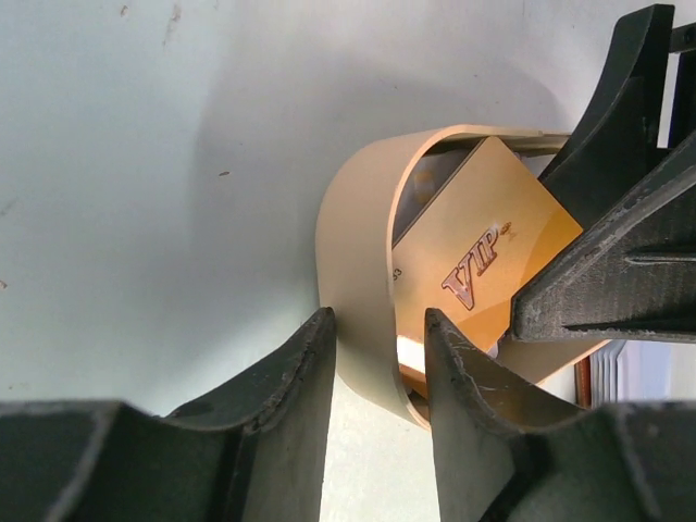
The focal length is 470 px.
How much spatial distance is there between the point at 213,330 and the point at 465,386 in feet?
0.29

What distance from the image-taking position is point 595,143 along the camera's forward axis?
164 mm

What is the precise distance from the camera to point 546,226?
16.8 cm

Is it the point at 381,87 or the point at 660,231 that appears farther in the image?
the point at 381,87

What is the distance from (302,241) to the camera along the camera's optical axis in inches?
6.38

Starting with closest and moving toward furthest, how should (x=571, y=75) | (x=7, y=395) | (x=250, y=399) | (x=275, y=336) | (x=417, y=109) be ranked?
1. (x=250, y=399)
2. (x=7, y=395)
3. (x=275, y=336)
4. (x=417, y=109)
5. (x=571, y=75)

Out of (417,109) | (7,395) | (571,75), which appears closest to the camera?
(7,395)

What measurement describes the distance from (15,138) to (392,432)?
16.1 cm

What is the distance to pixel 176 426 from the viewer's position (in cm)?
4.3

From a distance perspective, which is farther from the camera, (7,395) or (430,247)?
(430,247)

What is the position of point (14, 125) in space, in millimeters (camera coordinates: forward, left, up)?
(112, 76, 31)

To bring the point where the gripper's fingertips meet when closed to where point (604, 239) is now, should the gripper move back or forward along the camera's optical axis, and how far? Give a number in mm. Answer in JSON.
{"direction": "back", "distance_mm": 29}

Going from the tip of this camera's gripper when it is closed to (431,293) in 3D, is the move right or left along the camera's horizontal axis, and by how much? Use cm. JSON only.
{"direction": "right", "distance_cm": 1.9}

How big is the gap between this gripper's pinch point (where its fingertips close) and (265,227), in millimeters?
47

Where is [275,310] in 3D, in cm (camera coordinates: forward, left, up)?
(15.7, 2.4, -1.6)

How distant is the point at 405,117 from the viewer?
187mm

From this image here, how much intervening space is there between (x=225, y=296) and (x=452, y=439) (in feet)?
0.29

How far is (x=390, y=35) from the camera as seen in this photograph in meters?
0.18

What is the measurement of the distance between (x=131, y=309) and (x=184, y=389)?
0.03 m

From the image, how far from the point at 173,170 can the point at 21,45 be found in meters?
0.04

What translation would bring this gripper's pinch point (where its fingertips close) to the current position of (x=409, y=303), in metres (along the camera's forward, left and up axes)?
(0.010, -0.011, 0.004)

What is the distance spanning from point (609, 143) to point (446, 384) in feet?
0.41

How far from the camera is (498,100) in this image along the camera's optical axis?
0.22m

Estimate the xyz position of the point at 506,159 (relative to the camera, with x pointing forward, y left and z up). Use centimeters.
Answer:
(16.1, -5.6, 3.6)

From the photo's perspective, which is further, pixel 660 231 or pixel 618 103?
pixel 618 103

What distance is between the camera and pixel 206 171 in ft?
0.46

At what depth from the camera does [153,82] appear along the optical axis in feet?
0.42
